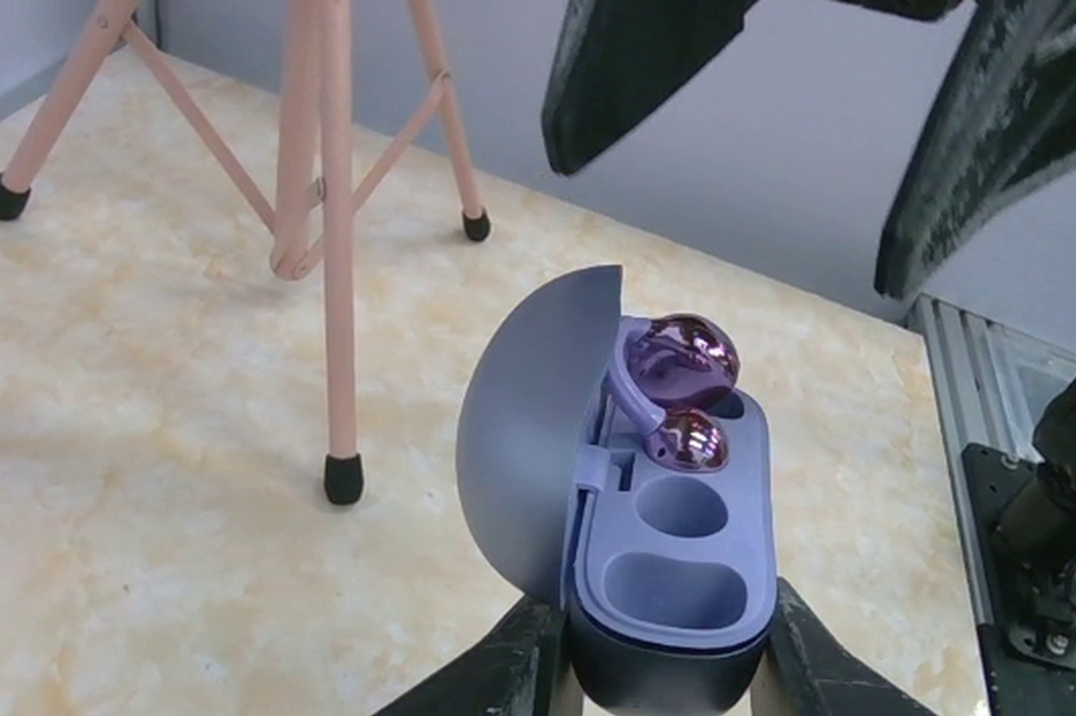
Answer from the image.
**To land on the charging case seen at column 634, row 541, should the lid seen at column 532, row 393 move up or down on screen?**
down

**In this gripper camera view, is the lid seen at column 532, row 393 too wide to fit between fingers that open to 0.04 m? Answer yes or no.**
No.

